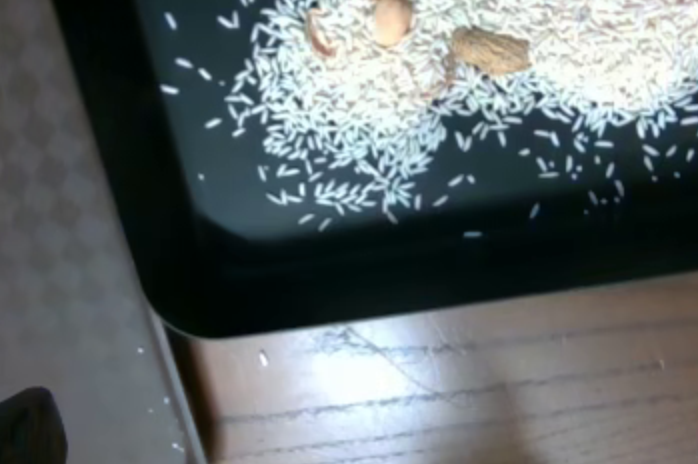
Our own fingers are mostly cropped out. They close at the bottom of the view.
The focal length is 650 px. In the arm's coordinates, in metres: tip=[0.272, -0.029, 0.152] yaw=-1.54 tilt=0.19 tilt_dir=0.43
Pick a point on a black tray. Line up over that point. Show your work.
Black tray: pixel (245, 275)
Where the gripper would land: (404, 190)
Error right in the picture ≈ -0.064 m
Error up in the picture ≈ -0.037 m
Picture right, in the arm's axes = (cos(yaw), sin(yaw)) = (cos(-1.54), sin(-1.54)) = (0.031, -1.000)
Picture up, in the arm's axes = (-sin(yaw), cos(yaw)) = (1.000, 0.031)
Move = error right * picture right + error up * picture up = -0.064 * (0.031, -1.000) + (-0.037) * (1.000, 0.031) = (-0.039, 0.063) m
Target = tip + move = (0.272, -0.029) + (-0.039, 0.063) = (0.233, 0.034) m
Distance to move = sqrt((-0.039)^2 + 0.063^2) = 0.074 m
Already lined up (within 0.02 m)? 0.074 >= 0.02, so no
